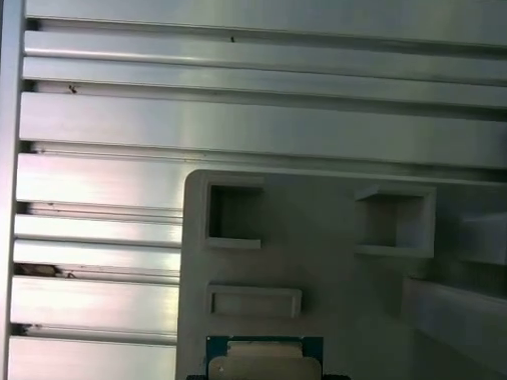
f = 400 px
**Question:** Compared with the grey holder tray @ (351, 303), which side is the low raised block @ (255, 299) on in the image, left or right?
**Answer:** left

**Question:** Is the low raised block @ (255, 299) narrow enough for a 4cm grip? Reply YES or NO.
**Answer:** YES

